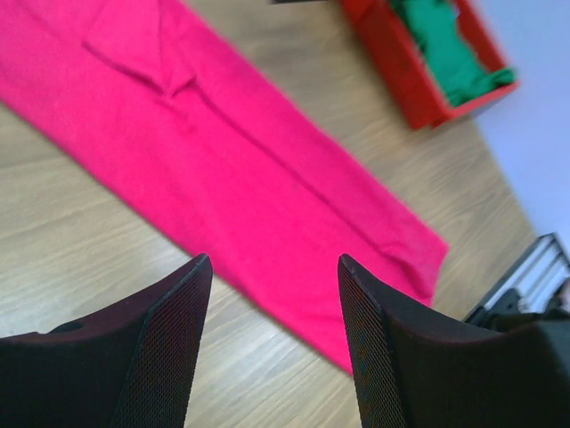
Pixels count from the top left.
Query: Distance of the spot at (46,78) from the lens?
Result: 0.321 m
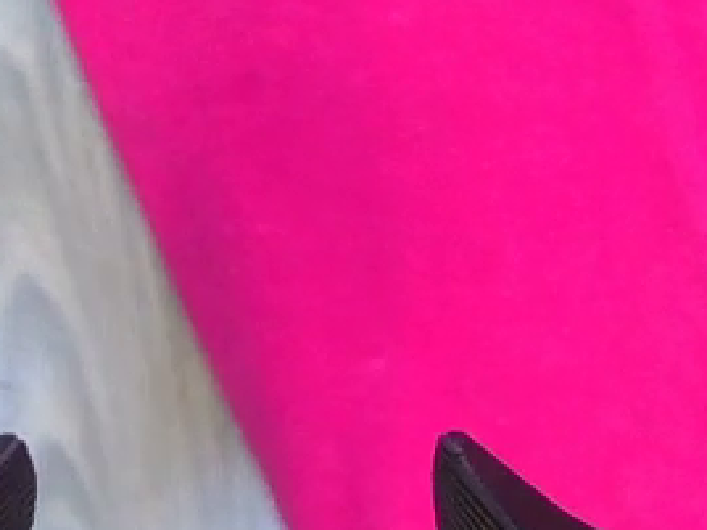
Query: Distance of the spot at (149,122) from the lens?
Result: 0.207 m
